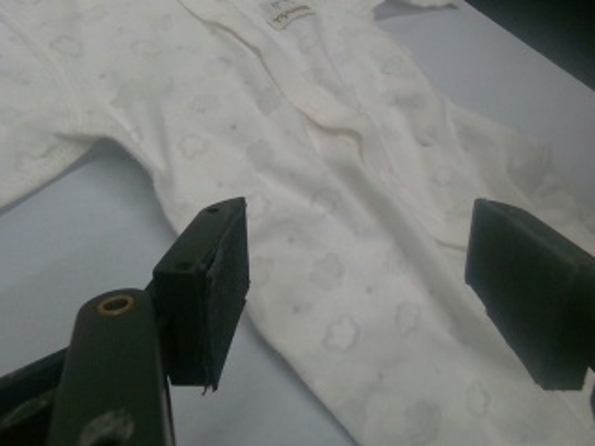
Compare the depth of pixel (162, 244) and the romper located at (324, 214); which is closer to the camera?
Pixel (162, 244).

Compare the depth of pixel (155, 78) and pixel (52, 320); which is closer to the camera?
Pixel (52, 320).

Compare the depth of pixel (203, 305) and pixel (129, 28); which is closer to the camera?
Pixel (203, 305).

